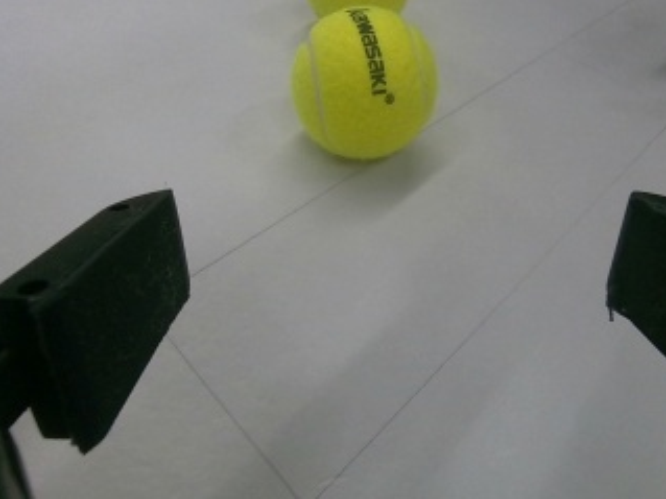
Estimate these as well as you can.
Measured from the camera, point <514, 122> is 25 centimeters away.
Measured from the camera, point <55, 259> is 7 centimeters away.
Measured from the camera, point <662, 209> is 7 centimeters away.
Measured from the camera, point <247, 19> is 30 centimeters away.
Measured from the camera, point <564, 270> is 19 centimeters away.
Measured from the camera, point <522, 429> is 15 centimeters away.
